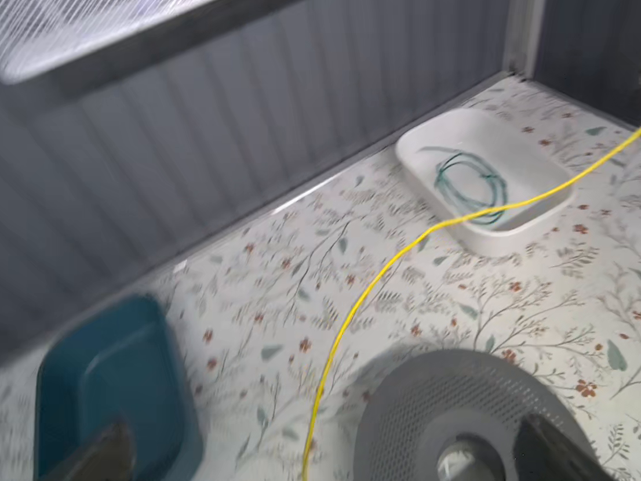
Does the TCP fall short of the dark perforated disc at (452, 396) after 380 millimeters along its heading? No.
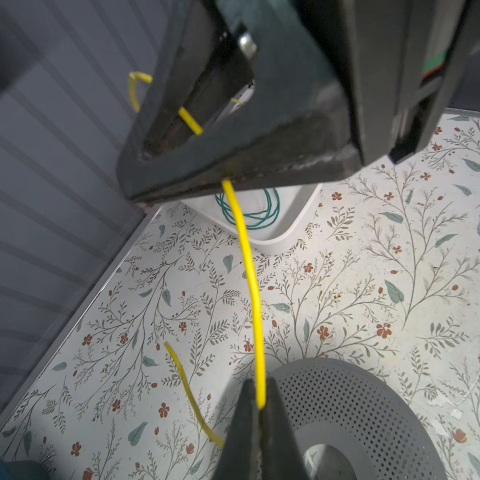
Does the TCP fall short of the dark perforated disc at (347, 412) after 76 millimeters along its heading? Yes.
